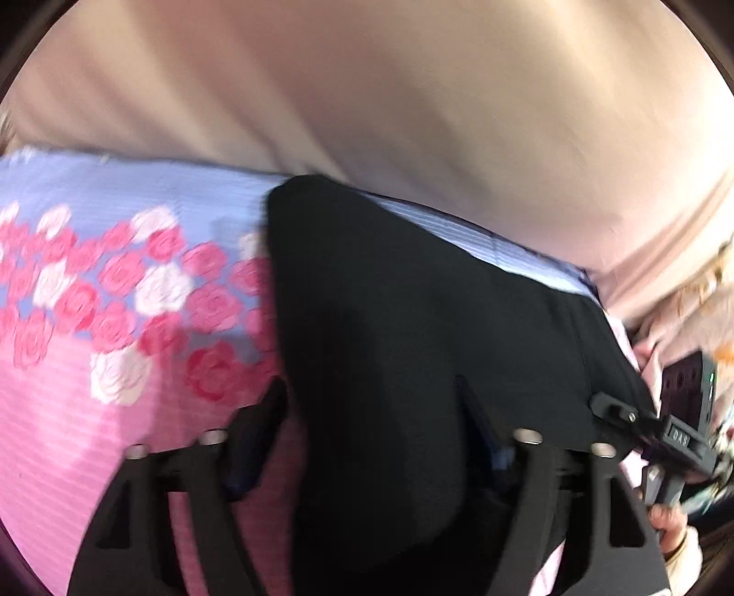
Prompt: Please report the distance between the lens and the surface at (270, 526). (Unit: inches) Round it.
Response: It's roughly 3 inches from the lens.

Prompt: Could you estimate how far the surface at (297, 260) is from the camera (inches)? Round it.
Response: Roughly 6 inches from the viewpoint.

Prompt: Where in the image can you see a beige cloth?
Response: (367, 91)

